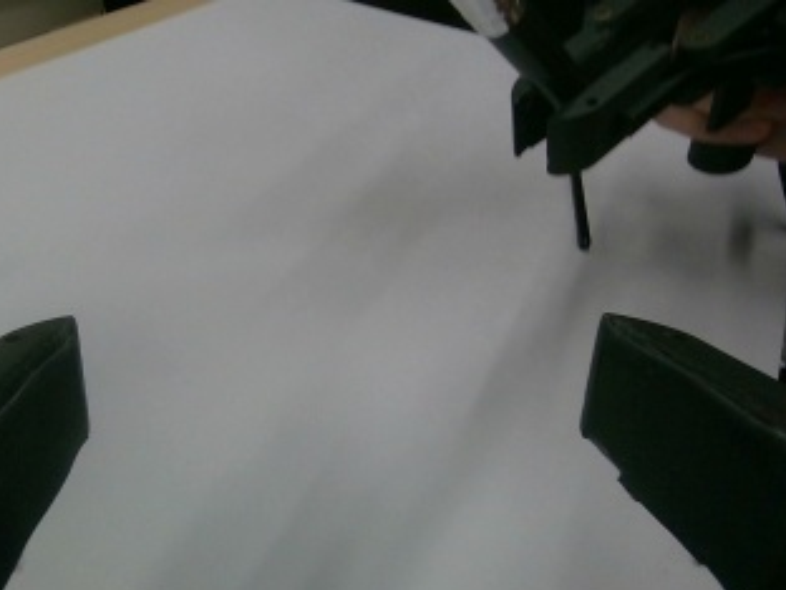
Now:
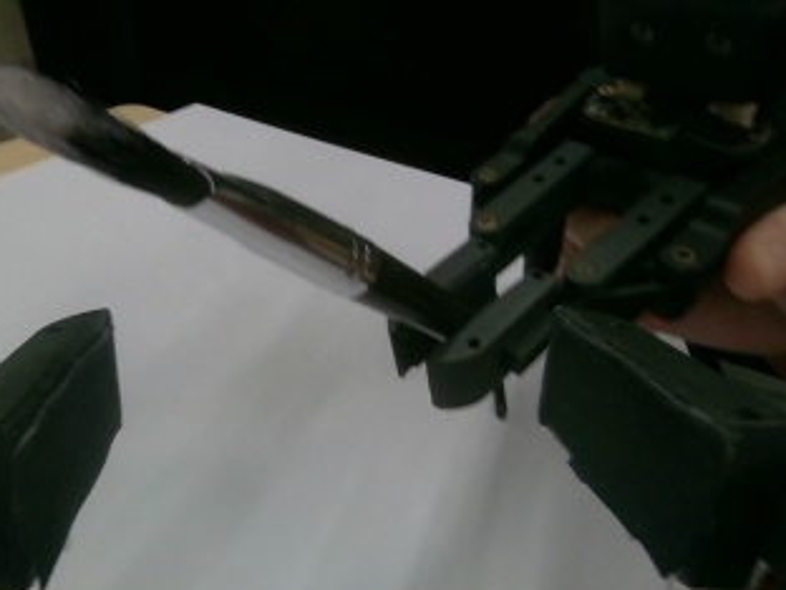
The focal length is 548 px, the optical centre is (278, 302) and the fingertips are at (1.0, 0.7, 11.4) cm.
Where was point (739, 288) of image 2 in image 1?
out of view
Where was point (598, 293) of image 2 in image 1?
[710, 59]
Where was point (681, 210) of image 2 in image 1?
out of view
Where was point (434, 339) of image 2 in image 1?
[553, 108]
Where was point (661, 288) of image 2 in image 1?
[774, 50]
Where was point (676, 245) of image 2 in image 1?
out of view
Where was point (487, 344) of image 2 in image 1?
[604, 101]
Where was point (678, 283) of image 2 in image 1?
out of view
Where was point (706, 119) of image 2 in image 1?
out of view
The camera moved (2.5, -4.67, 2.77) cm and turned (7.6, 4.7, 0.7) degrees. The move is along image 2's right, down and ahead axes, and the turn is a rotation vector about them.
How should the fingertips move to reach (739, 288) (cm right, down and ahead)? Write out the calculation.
Same point in image 1: out of view, so can't triangulate
Depth ≈ 14.1 cm
Right of the camera = (x - centre x) * depth / focal length = (739 - 278) * 14.1 / 548 = 11.9 cm
Down from the camera = (y - centre y) * depth / focal length = (288 - 302) * 14.1 / 548 = -0.4 cm
From the fingertips = (right, down, depth) - fingertips = (11.9, -0.4, 14.1) - (1.0, 0.7, 11.4) = (10.9, -1.1, 2.7) cm
Is that point where the fingertips would close? no
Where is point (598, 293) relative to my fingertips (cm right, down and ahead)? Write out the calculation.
Same point in image 1: (710, 59)
Lens distortion: small
With the camera's turn undone = (710, 59) rotated by (-7.6, -4.7, -0.7) degrees = (622, 148)
Disparity in y = 148 - 293 = -145 px
Pixels from centre = 148 - 302 = -154 px
Depth = (focal length * move down - pixels from centre * move ahead) / disparity = (548 * (-4.67) - (-154) * 2.77) / (-145) = (-2559.16 - (-426.58)) / (-145) = -2132.58 / (-145) = 14.7 cm
Right of the camera = (x - centre x) * depth / focal length = (598 - 278) * 14.7 / 548 = 8.6 cm
Down from the camera = (y - centre y) * depth / focal length = (293 - 302) * 14.7 / 548 = -0.2 cm
From the fingertips = (right, down, depth) - fingertips = (8.6, -0.2, 14.7) - (1.0, 0.7, 11.4) = (7.6, -0.9, 3.3) cm
Is that point where the fingertips would close? no
